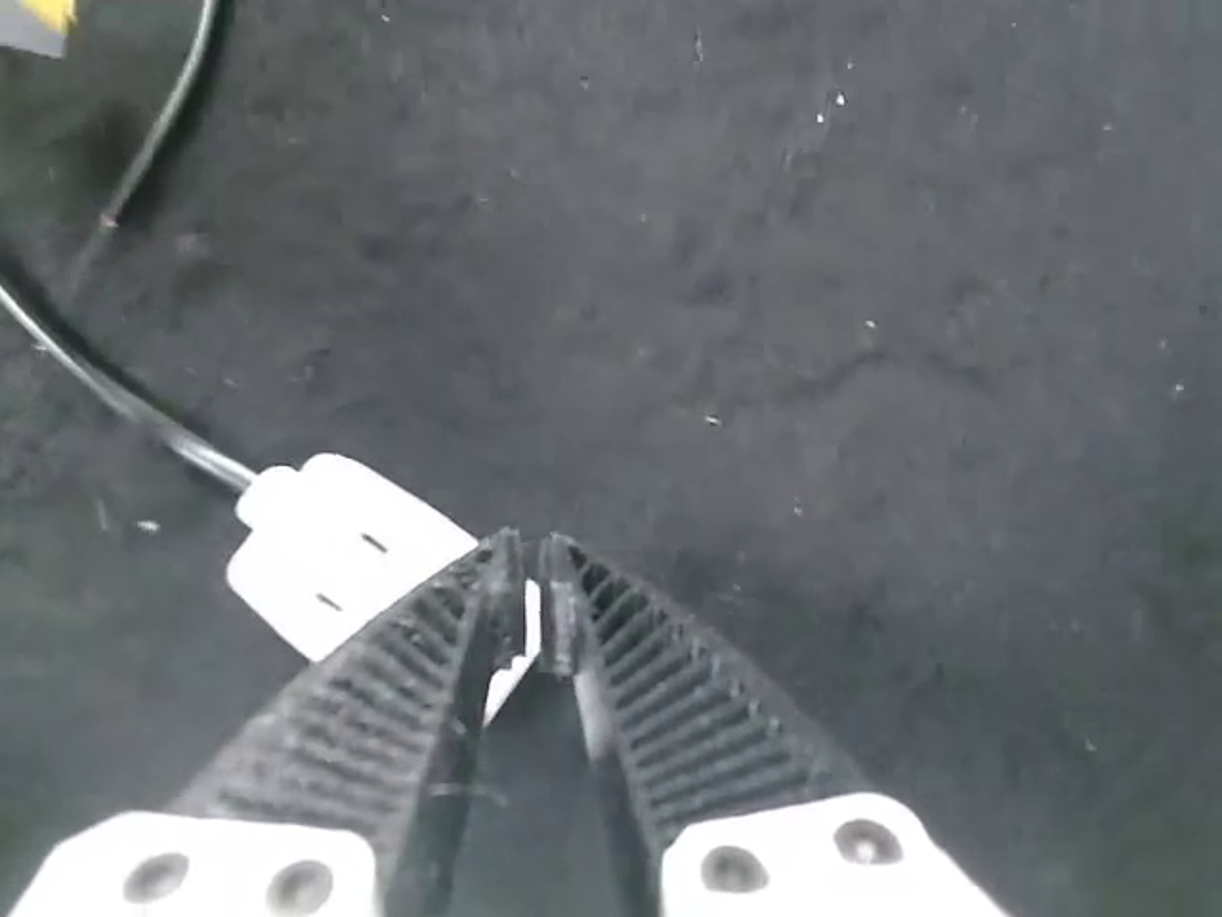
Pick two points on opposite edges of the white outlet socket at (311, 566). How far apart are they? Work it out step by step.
Real span ~ 3.1 cm
Edges: (262, 615), (392, 486)
Span in the image = sqrt((392 - 262)**2 + (615 - 486)**2) = 183 px
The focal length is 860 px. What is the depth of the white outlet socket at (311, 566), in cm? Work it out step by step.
Distance from the camera = focal length * real span / span in the image = 860 * 3.1 / 183 = 14.6 cm
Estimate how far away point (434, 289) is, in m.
0.17
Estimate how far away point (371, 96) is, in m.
0.17
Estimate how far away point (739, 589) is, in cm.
15.9
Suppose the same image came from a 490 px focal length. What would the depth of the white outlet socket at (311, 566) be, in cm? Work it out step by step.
Distance from the camera = focal length * real span / span in the image = 490 * 3.1 / 183 = 8.3 cm
